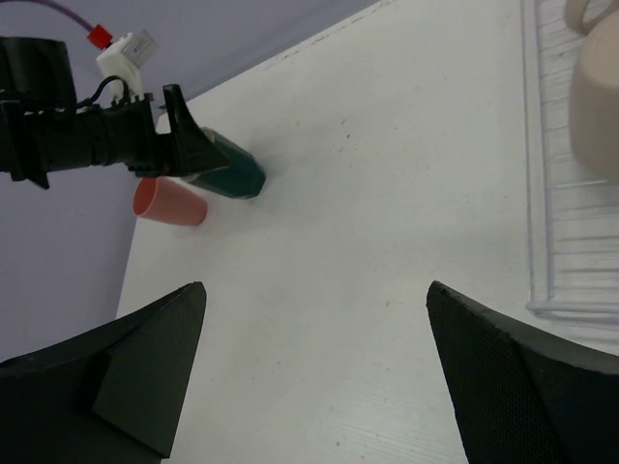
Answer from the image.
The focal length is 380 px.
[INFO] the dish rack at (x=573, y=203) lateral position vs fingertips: Right: 223 mm
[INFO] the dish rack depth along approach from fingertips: 151 mm
